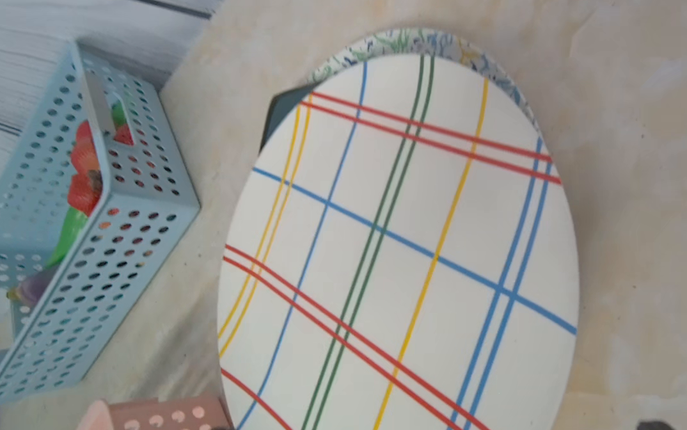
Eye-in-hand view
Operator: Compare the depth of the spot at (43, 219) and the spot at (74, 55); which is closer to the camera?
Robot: The spot at (74, 55) is closest.
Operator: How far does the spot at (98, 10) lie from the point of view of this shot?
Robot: Close to 0.455 metres.
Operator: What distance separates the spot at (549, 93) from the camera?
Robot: 0.211 metres or so.
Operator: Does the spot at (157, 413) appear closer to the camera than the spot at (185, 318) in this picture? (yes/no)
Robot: yes
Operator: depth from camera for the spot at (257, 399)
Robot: Its depth is about 0.303 metres.
